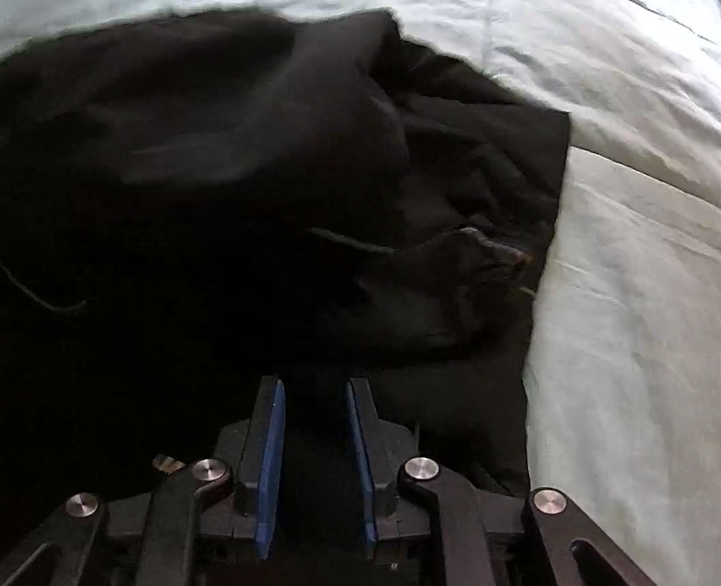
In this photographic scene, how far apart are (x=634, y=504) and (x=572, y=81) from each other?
1.168 feet

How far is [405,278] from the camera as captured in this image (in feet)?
0.631

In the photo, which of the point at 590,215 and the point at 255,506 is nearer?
the point at 255,506

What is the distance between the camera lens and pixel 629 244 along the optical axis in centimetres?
28.5

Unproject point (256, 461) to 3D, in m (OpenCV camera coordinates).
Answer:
(-0.020, 0.033, 0.076)

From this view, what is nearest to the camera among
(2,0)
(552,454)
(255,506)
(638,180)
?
(255,506)

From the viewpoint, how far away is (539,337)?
268 mm

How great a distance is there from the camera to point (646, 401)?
0.240m

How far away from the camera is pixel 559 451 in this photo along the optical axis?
0.231m

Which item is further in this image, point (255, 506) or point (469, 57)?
point (469, 57)

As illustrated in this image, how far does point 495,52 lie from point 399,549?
410mm

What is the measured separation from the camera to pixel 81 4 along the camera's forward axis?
386mm

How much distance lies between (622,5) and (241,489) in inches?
24.05

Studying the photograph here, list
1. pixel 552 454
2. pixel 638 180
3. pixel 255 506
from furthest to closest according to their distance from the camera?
pixel 638 180 > pixel 552 454 > pixel 255 506

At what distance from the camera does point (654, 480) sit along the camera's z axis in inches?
8.55

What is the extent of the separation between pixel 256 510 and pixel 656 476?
28.2 cm

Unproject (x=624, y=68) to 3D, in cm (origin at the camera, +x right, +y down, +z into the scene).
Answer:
(28.5, -22.9, 33.7)

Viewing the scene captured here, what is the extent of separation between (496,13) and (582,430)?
0.399 metres

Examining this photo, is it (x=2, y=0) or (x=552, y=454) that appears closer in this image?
(x=552, y=454)

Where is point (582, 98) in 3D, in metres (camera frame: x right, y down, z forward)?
(0.211, -0.177, 0.327)

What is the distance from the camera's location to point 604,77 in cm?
33.4

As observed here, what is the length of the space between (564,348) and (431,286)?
0.132 metres

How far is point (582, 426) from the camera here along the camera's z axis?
23.8cm
